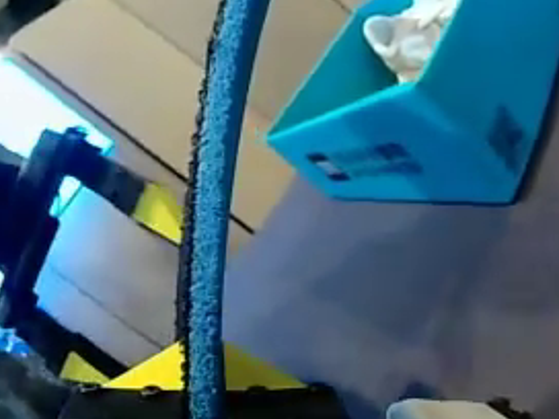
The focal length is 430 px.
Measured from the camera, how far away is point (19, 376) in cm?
189.6

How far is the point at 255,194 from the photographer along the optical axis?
2043 mm

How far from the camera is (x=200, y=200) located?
0.074m

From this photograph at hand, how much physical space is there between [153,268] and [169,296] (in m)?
0.172

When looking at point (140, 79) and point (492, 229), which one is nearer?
point (492, 229)

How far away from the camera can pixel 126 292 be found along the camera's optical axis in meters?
1.962

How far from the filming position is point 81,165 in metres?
0.224

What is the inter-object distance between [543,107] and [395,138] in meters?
0.157

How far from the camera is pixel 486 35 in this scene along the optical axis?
323 mm

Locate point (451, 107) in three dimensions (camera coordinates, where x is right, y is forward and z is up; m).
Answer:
(0.134, 0.308, 0.075)

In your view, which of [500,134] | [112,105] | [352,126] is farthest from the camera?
[112,105]

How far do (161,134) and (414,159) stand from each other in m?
1.631

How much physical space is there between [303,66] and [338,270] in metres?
1.976

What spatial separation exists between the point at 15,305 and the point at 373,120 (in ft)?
1.059

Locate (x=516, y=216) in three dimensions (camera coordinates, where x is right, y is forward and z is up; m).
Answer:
(0.202, 0.327, -0.009)

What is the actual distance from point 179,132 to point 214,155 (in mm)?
1935

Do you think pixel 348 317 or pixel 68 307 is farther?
pixel 68 307

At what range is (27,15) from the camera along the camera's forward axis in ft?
13.573

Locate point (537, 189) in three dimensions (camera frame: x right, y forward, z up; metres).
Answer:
(0.221, 0.321, 0.013)

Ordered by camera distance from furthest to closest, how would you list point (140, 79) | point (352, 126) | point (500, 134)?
1. point (140, 79)
2. point (352, 126)
3. point (500, 134)

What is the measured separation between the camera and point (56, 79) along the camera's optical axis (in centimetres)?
162.5

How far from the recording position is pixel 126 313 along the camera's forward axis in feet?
6.555

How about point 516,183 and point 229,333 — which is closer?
point 516,183
